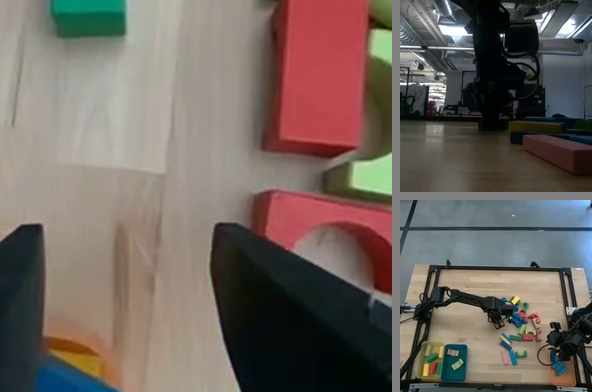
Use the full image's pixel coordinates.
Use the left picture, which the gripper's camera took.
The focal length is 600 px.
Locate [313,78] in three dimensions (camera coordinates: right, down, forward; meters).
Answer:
(0.042, -0.044, 0.229)

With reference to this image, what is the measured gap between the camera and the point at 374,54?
0.232 m

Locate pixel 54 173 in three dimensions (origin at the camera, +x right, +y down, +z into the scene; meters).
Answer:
(-0.060, -0.009, 0.247)

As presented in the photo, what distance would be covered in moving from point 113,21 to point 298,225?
10.6 centimetres

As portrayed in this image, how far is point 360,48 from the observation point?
231 mm

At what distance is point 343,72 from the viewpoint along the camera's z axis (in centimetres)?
23.0

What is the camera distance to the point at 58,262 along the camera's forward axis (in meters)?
0.245

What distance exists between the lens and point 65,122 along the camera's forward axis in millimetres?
249

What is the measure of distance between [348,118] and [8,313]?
18.1 centimetres

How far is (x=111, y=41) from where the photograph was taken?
25.3 cm

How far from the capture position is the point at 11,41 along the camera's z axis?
0.249 metres

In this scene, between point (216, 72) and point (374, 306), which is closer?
point (374, 306)

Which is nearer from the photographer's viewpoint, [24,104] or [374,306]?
[374,306]

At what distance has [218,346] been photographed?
0.249m

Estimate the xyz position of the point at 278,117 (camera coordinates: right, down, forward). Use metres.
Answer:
(0.029, -0.030, 0.229)

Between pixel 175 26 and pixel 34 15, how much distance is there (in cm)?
6.2

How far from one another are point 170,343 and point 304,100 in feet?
0.356

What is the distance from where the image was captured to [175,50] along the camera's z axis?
25.6cm

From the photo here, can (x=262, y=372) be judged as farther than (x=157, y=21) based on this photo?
No

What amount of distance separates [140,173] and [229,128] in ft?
0.136
